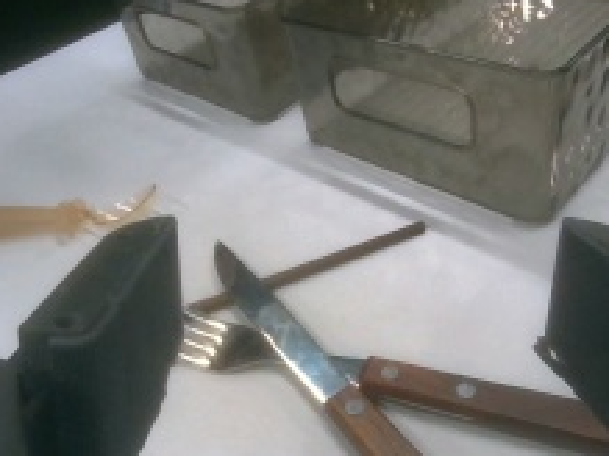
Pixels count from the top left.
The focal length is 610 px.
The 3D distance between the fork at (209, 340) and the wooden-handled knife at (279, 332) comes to 32 mm.
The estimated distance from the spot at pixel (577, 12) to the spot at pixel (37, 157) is 385 mm.
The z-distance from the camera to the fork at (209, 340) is 251 mm.
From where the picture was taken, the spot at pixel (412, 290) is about 254 mm away.
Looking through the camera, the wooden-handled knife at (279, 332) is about 240 mm away.
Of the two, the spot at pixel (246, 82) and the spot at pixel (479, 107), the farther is the spot at pixel (246, 82).
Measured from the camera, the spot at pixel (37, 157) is 403 mm away.
